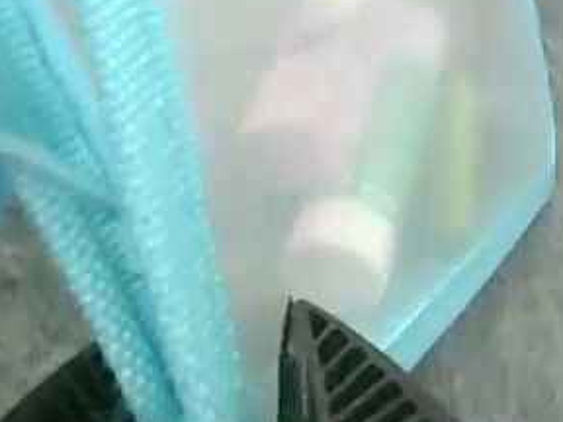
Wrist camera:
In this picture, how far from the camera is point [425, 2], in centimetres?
About 26.7 cm
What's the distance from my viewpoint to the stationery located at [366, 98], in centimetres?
About 25.1 cm
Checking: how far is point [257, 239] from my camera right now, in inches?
About 8.9 in
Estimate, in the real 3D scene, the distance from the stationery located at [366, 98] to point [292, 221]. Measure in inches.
About 1.8 in
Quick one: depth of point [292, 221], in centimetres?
About 23.3 cm
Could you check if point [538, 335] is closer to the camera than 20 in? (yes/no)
Yes
